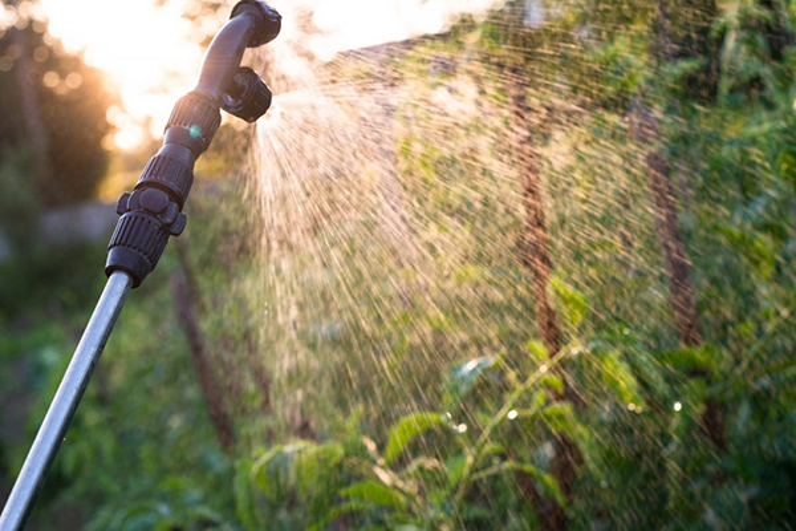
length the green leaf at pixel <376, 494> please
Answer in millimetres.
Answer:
39 millimetres.
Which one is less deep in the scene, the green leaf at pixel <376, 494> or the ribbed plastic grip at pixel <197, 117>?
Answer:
The ribbed plastic grip.
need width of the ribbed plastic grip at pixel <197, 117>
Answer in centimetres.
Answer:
2.4 centimetres.
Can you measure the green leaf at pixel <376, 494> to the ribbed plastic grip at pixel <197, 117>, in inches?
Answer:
10.4 inches.
